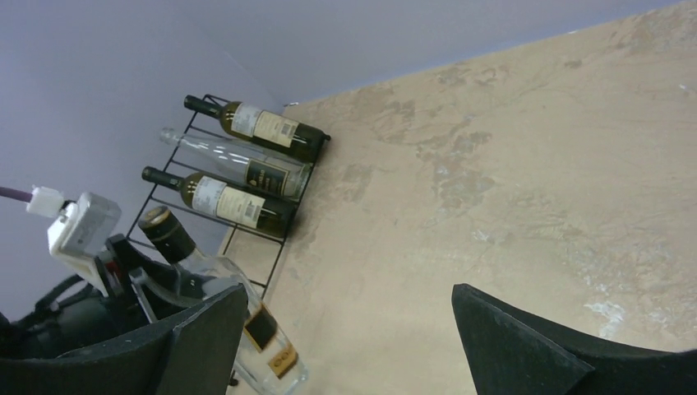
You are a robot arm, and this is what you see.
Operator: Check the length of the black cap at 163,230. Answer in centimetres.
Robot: Around 5.2 cm, longest side.
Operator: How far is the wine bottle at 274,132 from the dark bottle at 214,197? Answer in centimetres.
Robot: approx 17.5 cm
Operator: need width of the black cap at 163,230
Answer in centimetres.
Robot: It's about 2.9 cm across.
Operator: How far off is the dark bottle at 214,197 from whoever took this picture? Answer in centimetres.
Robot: The dark bottle at 214,197 sits about 64.9 cm away.
